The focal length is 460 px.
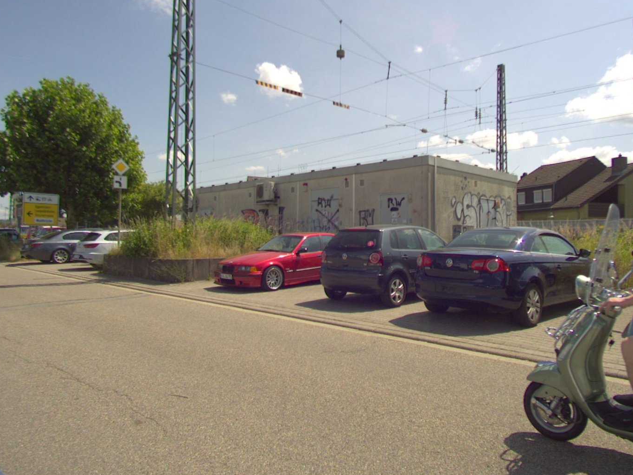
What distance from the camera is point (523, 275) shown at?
6154 mm

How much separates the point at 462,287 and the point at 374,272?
184cm

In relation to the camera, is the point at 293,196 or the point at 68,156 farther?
the point at 68,156

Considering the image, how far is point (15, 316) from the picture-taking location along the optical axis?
8239mm

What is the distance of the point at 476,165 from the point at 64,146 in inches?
754

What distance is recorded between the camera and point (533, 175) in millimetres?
42642

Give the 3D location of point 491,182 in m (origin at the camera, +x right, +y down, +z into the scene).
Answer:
(6.36, -1.92, 16.49)

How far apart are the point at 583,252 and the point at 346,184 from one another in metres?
9.49

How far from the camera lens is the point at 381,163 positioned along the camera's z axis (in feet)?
49.4

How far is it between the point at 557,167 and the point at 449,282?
132 ft

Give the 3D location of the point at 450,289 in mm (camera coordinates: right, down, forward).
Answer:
(1948, 732, 6657)

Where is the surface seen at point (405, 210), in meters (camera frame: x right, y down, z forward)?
(2.82, -0.82, 14.39)

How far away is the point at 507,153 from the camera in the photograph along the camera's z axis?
2980 centimetres

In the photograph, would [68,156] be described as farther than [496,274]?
Yes

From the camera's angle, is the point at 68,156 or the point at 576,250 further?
the point at 68,156

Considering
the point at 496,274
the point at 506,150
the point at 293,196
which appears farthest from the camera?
the point at 506,150

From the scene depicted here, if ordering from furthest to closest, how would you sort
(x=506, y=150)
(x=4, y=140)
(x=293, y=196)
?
(x=506, y=150) → (x=4, y=140) → (x=293, y=196)

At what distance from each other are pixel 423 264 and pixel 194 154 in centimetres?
982

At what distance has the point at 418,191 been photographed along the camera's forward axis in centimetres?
1403

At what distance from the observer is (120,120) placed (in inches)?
1034

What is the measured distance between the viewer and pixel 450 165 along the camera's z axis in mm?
14590

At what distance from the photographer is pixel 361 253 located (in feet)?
26.7

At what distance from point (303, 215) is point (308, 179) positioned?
138 cm
